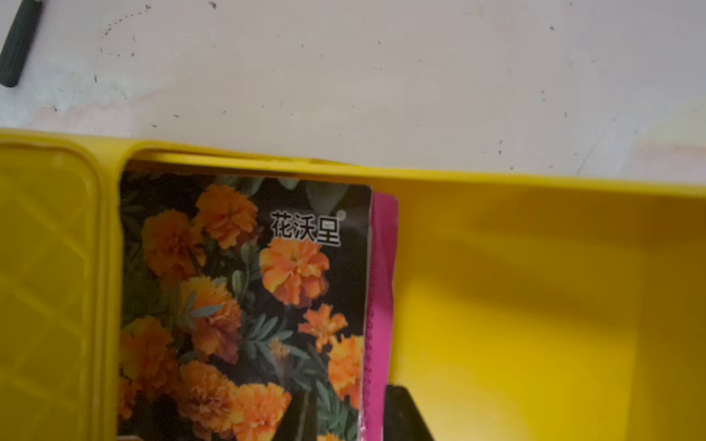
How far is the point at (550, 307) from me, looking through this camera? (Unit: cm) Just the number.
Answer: 16.4
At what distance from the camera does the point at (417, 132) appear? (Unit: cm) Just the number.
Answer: 19.8
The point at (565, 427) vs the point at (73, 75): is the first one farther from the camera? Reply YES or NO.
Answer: NO
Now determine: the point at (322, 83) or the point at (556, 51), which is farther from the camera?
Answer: point at (322, 83)
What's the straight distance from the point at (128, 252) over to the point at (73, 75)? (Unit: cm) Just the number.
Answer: 24.1
